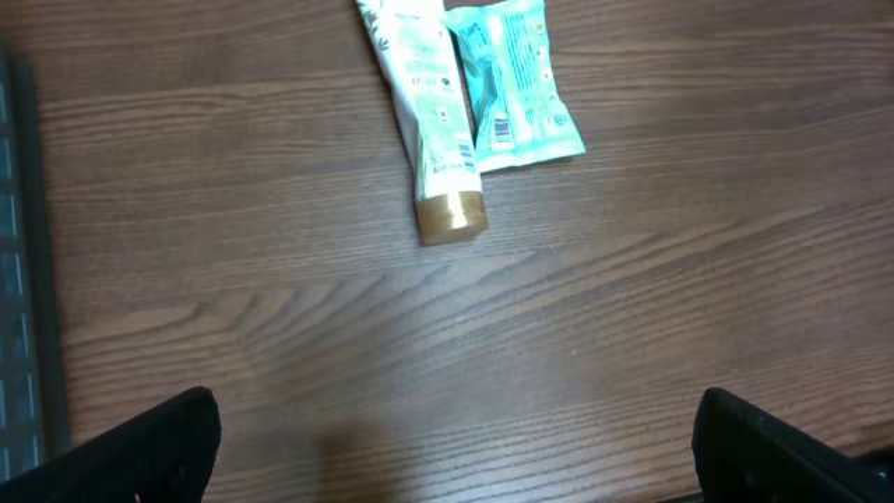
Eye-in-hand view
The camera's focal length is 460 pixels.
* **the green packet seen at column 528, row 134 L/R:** right
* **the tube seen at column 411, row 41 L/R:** left
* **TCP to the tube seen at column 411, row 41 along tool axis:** 29.0 centimetres
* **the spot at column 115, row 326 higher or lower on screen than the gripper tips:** higher
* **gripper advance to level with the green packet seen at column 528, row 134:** 27.4 centimetres
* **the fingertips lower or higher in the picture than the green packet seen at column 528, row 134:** lower
